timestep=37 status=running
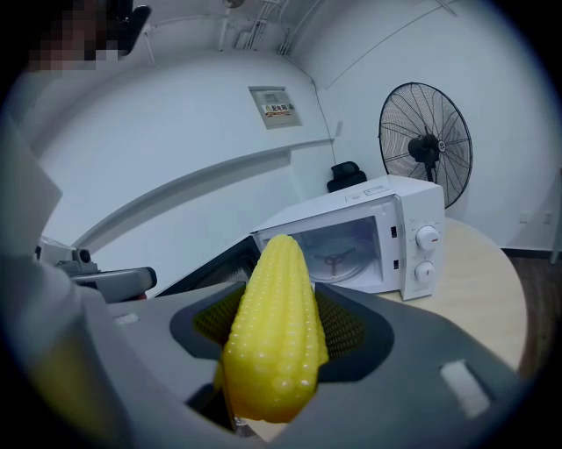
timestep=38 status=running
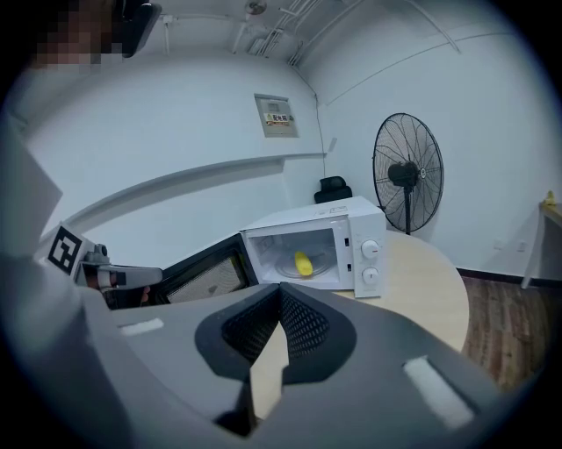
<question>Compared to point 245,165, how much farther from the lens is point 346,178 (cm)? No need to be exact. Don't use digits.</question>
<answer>twenty-five centimetres</answer>
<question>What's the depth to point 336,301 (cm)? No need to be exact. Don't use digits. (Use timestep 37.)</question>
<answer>six centimetres</answer>
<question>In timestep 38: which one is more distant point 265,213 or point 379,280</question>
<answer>point 265,213</answer>
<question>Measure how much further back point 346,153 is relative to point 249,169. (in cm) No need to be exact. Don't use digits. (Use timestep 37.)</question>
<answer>twenty-one centimetres</answer>
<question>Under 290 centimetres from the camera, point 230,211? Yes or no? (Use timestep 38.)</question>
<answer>yes</answer>
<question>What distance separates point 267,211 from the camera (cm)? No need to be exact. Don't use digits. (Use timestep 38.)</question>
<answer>one hundred thirty-nine centimetres</answer>
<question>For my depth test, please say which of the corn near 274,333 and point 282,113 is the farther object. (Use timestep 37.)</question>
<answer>point 282,113</answer>
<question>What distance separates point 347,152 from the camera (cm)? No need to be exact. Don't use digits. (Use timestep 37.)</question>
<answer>one hundred thirty-six centimetres</answer>
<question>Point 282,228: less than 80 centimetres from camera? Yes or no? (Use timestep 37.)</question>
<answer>yes</answer>
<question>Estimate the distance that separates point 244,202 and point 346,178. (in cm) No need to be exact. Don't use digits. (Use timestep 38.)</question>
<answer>one hundred twenty-three centimetres</answer>
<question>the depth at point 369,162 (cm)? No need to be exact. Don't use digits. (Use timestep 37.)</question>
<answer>one hundred twenty-one centimetres</answer>
